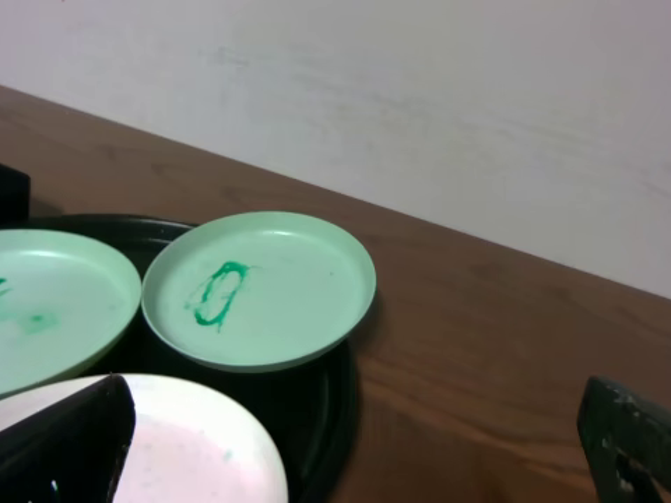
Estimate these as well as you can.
**In the actual world, the spot at pixel (564, 220) is how far from the back plate at (259, 291)?**
39.2 centimetres

**In the actual world, the spot at pixel (545, 365) is how far from the spot at pixel (561, 235)?**
22.8 centimetres

**In the actual world, the spot at pixel (183, 201) is how far from the spot at pixel (382, 474)?**
38.5 centimetres

**In the actual world, the spot at pixel (475, 401) is how far from the spot at pixel (561, 369)?**
10.4 centimetres

**How far off is the back plate at (259, 291) from whoever took this picture?**
38.0 centimetres

